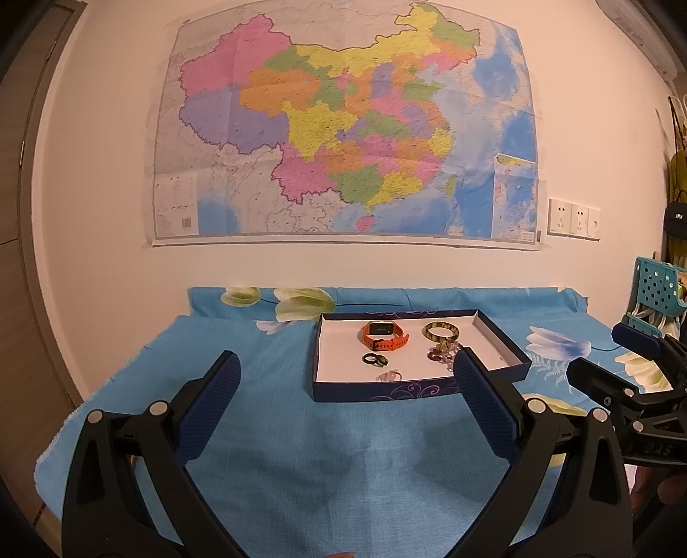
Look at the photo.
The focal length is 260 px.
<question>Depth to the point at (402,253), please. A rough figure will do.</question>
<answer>52 cm.</answer>
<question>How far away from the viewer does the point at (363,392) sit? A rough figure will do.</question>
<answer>28 cm.</answer>
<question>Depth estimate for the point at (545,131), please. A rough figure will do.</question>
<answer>43 cm.</answer>
